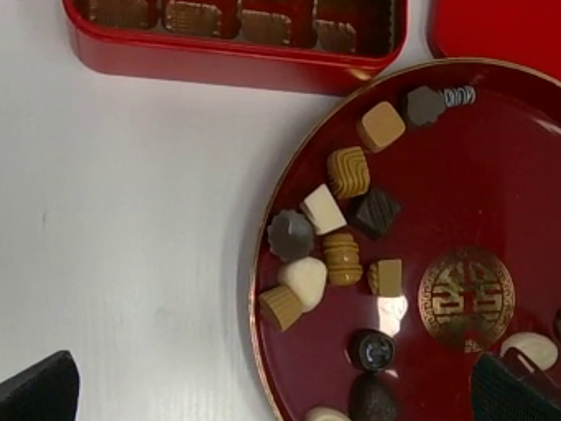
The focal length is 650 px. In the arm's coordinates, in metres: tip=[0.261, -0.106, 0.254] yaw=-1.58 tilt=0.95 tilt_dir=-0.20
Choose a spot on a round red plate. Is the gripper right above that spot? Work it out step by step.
Round red plate: pixel (496, 229)
Where the gripper would land: (177, 343)
Error right in the image ≈ 0.210 m
Error up in the image ≈ 0.074 m
Image right, in the arm's axes = (cos(yaw), sin(yaw)) = (cos(-1.58), sin(-1.58)) = (-0.009, -1.000)
Image up, in the arm's axes = (-sin(yaw), cos(yaw)) = (1.000, -0.009)
Move = error right × image right + error up × image up = 0.210 × (-0.009, -1.000) + 0.074 × (1.000, -0.009) = (0.072, -0.211) m
New position = tip + move = (0.261, -0.106) + (0.072, -0.211) = (0.333, -0.317) m
Length of the move = √(0.072² + (-0.211)²) = 0.223 m
Lined up (within 0.02 m)? 0.223 ≥ 0.02, so no
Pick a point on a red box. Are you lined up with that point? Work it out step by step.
Red box: pixel (349, 37)
Where the gripper would land: (177, 343)
Error right in the image ≈ 0.104 m
Error up in the image ≈ 0.190 m
Image right, in the arm's axes = (cos(yaw), sin(yaw)) = (cos(-1.58), sin(-1.58)) = (-0.009, -1.000)
Image up, in the arm's axes = (-sin(yaw), cos(yaw)) = (1.000, -0.009)
Move = error right × image right + error up × image up = 0.104 × (-0.009, -1.000) + 0.190 × (1.000, -0.009) = (0.189, -0.106) m
New position = tip + move = (0.261, -0.106) + (0.189, -0.106) = (0.450, -0.212) m
Length of the move = √(0.189² + (-0.106)²) = 0.217 m
Lined up (within 0.02 m)? 0.217 ≥ 0.02, so no
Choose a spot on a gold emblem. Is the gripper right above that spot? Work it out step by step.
Gold emblem: pixel (468, 298)
Where the gripper would land: (177, 343)
Error right in the image ≈ 0.190 m
Error up in the image ≈ 0.028 m
Image right, in the arm's axes = (cos(yaw), sin(yaw)) = (cos(-1.58), sin(-1.58)) = (-0.009, -1.000)
Image up, in the arm's axes = (-sin(yaw), cos(yaw)) = (1.000, -0.009)
Move = error right × image right + error up × image up = 0.190 × (-0.009, -1.000) + 0.028 × (1.000, -0.009) = (0.026, -0.190) m
New position = tip + move = (0.261, -0.106) + (0.026, -0.190) = (0.287, -0.296) m
Length of the move = √(0.026² + (-0.190)²) = 0.192 m
Lined up (within 0.02 m)? 0.192 ≥ 0.02, so no
